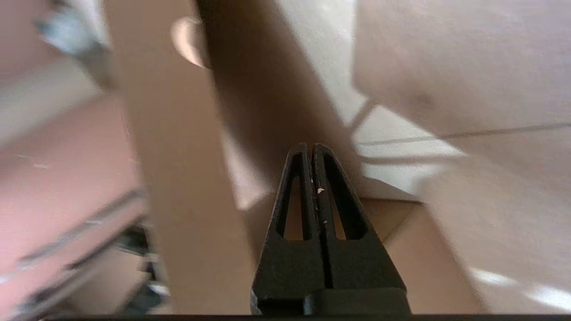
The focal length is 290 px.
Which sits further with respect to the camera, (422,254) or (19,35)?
(19,35)

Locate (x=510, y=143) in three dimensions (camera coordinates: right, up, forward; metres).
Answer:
(0.099, 0.008, 0.125)

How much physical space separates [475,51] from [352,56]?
0.065m

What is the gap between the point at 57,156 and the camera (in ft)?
4.088

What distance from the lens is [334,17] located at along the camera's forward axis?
0.157 metres

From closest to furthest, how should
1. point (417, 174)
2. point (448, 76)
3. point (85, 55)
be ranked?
point (448, 76) → point (417, 174) → point (85, 55)

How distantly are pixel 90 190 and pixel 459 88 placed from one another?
151.5cm

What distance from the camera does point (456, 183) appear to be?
6.34 inches

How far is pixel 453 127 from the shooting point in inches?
5.58

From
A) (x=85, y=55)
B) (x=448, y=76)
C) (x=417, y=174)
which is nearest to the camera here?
(x=448, y=76)

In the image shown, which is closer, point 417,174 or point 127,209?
point 417,174

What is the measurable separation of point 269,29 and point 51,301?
1329mm

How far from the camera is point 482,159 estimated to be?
140 mm

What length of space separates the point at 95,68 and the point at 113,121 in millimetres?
325

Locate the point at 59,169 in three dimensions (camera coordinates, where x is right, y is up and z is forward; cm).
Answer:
(-99.7, -3.5, 124.7)

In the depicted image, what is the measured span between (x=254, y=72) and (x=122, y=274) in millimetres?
1282

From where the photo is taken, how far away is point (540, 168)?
0.398 feet

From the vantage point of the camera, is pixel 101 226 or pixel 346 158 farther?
pixel 101 226

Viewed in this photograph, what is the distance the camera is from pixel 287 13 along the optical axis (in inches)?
7.15

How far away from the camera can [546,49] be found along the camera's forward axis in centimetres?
9.7

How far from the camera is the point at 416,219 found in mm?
183

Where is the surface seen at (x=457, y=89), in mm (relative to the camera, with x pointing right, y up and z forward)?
(77, 33, 129)

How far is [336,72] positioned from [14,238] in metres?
1.578
